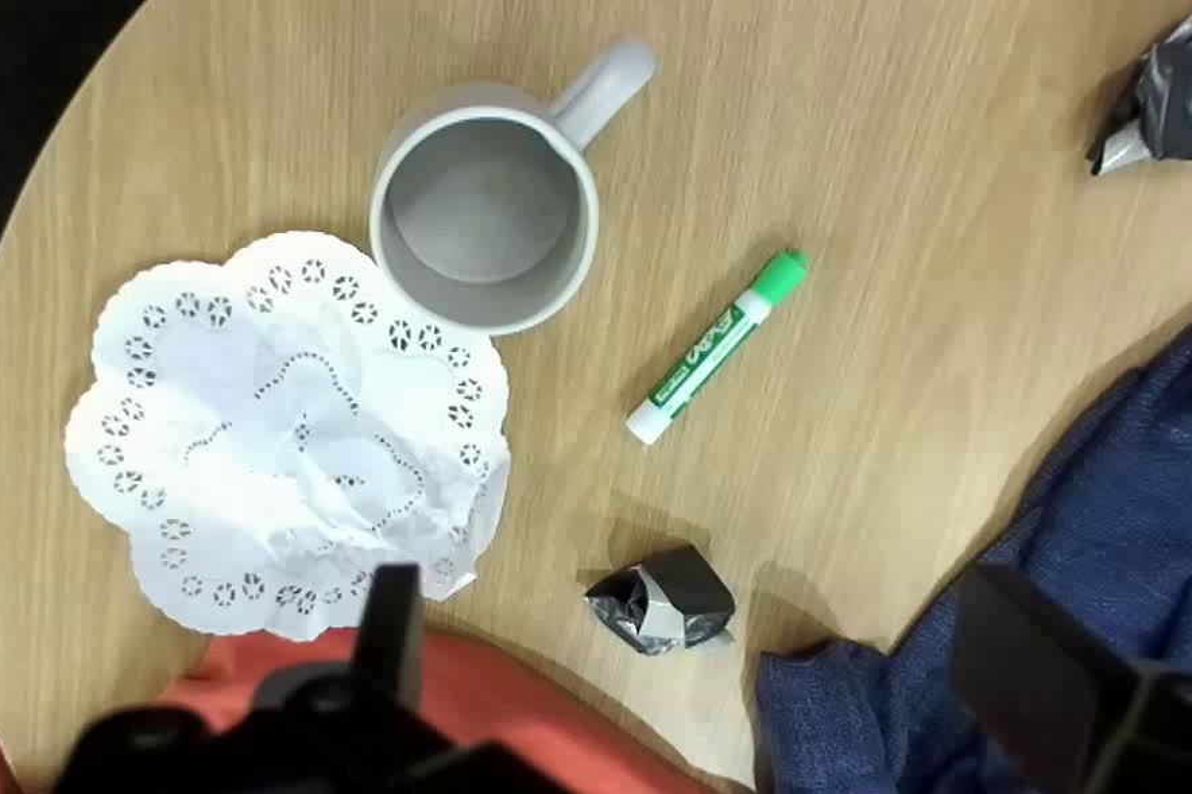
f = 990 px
1. If the mug stays put, which way does the white lacy doily go to reach it, right or left?
right
2. Check this for me: is the white lacy doily wider than 10 centimeters? Answer yes or no.
yes
3. If someone slid the mug over to the white lacy doily, would it travel up or down in the frame?
down
